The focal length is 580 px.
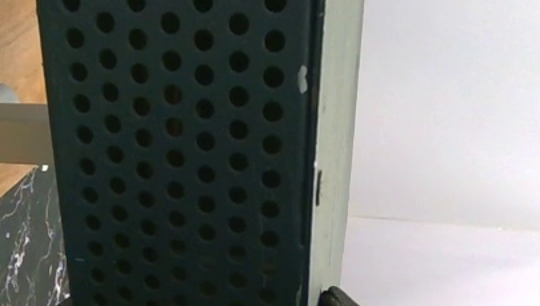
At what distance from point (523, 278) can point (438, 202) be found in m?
0.208

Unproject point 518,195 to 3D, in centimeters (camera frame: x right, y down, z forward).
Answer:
(43.2, 7.7, 104.3)

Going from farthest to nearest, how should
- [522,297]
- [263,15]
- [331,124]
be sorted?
1. [522,297]
2. [331,124]
3. [263,15]

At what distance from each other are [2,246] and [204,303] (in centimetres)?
49.7

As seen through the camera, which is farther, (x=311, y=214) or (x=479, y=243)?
(x=479, y=243)

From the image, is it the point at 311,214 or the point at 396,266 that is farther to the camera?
the point at 396,266

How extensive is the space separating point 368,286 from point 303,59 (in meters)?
1.059

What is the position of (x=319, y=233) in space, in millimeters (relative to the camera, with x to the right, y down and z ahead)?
(9, 15, 105)

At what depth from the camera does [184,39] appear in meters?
0.086

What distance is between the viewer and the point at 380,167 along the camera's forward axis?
1033 millimetres

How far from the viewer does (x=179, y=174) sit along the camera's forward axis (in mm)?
92

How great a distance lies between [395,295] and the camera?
1079mm

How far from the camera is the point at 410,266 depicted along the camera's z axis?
3.653 feet

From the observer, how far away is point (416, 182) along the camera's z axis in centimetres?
105.3

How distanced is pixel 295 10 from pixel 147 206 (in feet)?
0.128

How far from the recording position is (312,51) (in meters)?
0.086

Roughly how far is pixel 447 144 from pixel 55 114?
928 mm

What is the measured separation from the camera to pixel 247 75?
86mm

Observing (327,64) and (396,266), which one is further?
(396,266)

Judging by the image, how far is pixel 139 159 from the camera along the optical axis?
3.64 inches

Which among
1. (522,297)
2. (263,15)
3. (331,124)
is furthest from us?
(522,297)

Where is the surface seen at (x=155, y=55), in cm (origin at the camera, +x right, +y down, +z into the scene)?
(-1.7, -1.5, 8.8)

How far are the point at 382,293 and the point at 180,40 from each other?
1060mm
